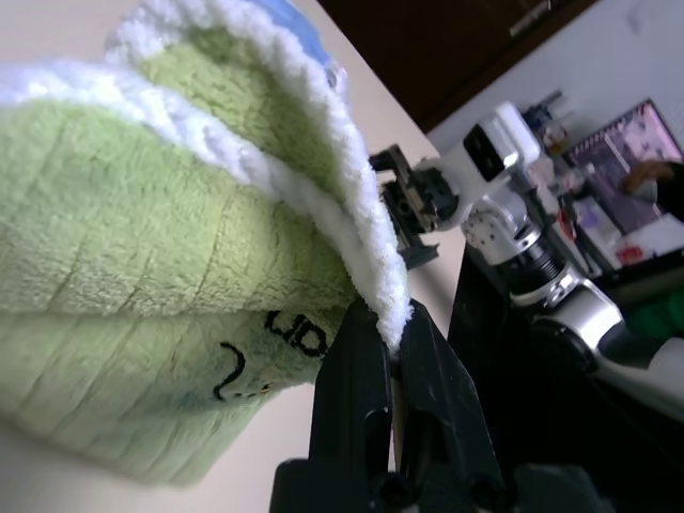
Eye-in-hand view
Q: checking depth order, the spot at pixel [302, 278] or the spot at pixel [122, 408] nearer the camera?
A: the spot at pixel [302, 278]
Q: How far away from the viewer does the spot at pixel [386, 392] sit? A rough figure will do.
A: roughly 8 cm
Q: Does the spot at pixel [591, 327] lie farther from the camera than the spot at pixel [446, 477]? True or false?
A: true
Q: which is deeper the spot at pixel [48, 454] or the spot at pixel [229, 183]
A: the spot at pixel [48, 454]
